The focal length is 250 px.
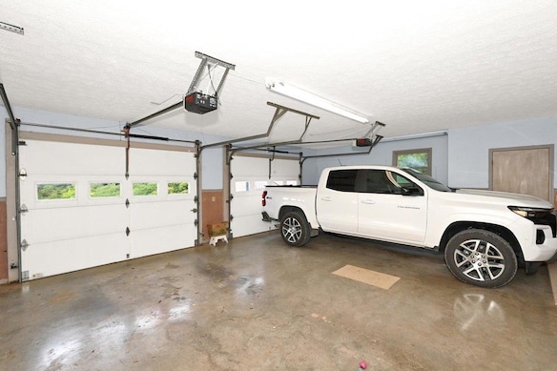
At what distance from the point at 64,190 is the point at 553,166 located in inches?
366

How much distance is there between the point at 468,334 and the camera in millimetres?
2480

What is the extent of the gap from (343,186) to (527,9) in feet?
12.1

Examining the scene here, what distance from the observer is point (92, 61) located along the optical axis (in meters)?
2.51

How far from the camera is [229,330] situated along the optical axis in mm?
2695

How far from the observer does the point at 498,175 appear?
208 inches

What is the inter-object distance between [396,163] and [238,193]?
4.74 metres

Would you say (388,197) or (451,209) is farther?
(388,197)

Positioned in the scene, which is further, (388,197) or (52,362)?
(388,197)

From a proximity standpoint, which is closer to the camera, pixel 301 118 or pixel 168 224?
pixel 301 118

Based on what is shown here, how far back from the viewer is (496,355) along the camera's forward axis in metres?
2.17

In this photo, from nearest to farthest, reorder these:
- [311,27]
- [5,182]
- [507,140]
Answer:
[311,27] → [5,182] → [507,140]

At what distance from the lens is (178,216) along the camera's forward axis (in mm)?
5893

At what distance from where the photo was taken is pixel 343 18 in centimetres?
179

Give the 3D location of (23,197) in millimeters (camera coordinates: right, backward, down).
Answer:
(-4115, -4159, 198)

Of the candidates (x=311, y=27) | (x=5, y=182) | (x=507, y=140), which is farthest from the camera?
(x=507, y=140)

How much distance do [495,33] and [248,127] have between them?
4.29 meters

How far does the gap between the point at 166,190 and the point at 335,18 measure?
5.11 meters

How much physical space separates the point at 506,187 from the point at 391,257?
3106 millimetres

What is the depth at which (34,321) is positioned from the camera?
9.89 ft

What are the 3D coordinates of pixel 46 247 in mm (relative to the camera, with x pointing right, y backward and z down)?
(-3930, -4352, 1050)

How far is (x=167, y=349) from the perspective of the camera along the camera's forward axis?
2430mm

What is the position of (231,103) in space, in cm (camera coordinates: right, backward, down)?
(-72, -383, -127)
